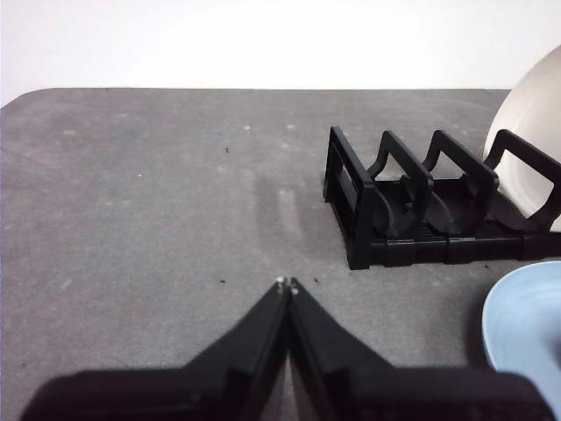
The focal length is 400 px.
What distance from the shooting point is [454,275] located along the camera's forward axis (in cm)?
32.4

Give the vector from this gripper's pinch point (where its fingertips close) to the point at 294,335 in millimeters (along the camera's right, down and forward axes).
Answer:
(2, 5, -30)

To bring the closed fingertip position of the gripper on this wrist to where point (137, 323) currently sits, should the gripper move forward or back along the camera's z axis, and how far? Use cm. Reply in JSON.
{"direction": "forward", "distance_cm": 13.5}

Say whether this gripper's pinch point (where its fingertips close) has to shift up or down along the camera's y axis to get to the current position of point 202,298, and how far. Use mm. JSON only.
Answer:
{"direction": "down", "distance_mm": 37}

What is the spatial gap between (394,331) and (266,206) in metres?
0.180

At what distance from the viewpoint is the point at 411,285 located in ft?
1.025

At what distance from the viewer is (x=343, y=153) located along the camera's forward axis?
0.348 meters

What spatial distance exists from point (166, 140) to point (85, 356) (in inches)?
13.13

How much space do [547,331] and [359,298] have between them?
12.9cm

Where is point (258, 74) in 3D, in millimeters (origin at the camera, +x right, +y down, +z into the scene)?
(-54, -256, 746)

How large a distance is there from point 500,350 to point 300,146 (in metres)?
0.346

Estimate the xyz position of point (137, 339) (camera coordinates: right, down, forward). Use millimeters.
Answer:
(-96, 83, 257)

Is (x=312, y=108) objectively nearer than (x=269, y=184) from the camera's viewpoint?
No

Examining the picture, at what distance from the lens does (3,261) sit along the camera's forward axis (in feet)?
1.024

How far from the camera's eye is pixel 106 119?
579 mm

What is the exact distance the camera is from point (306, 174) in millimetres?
461

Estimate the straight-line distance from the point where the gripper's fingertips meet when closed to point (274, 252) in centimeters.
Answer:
20.6

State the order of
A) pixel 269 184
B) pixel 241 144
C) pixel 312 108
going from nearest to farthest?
pixel 269 184 < pixel 241 144 < pixel 312 108

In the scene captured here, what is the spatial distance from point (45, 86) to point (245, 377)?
80.5 centimetres

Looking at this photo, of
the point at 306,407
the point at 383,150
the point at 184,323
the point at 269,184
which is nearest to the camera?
the point at 306,407

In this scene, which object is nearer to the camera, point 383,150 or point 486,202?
point 486,202

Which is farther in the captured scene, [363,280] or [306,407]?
[363,280]

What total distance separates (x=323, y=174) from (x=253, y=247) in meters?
0.161

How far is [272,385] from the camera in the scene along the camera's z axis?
0.098 m

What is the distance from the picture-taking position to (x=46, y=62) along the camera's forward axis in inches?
27.02

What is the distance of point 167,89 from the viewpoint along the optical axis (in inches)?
28.31

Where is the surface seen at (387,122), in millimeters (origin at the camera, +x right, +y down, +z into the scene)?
(156, -138, 621)
